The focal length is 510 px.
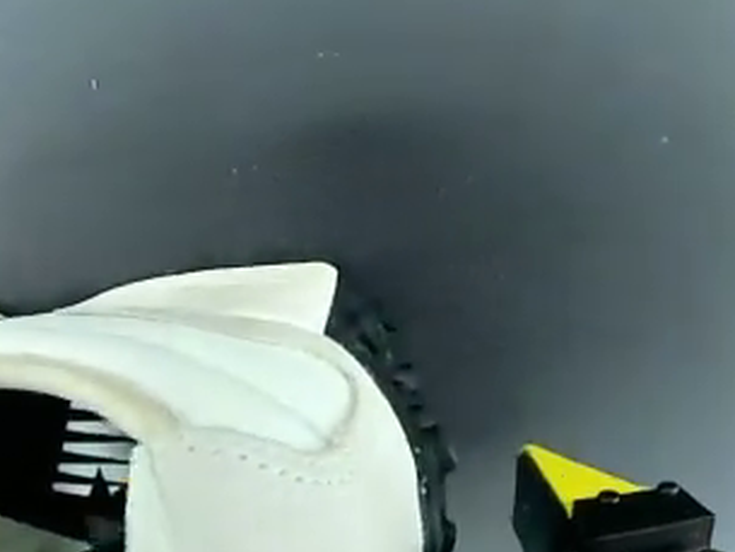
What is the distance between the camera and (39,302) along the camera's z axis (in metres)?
0.149

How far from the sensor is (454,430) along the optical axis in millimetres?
150

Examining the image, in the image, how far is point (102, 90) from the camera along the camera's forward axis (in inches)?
5.78

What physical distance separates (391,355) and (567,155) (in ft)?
0.271

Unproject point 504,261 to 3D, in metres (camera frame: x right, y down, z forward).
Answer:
(0.041, -0.004, 0.149)

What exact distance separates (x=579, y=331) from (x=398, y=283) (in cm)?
5.9

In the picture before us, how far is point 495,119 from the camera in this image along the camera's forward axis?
0.148 m

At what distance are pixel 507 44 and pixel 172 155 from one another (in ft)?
0.366

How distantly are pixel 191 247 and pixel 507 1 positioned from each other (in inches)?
5.06

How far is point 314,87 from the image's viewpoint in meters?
0.147

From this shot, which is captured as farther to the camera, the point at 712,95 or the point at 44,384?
the point at 712,95

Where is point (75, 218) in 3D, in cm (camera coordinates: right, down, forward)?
(-9.7, -1.8, 14.8)

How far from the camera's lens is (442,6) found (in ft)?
0.481

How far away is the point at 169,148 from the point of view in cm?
14.8

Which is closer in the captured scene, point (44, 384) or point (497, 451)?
point (44, 384)

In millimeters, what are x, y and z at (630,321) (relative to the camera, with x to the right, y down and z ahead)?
(85, 16, 150)

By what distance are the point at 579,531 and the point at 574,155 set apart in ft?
0.374

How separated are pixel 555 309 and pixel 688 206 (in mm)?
62

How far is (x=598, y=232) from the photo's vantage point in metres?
0.149

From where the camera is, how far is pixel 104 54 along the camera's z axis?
146 millimetres

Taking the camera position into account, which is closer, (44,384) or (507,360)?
(44,384)
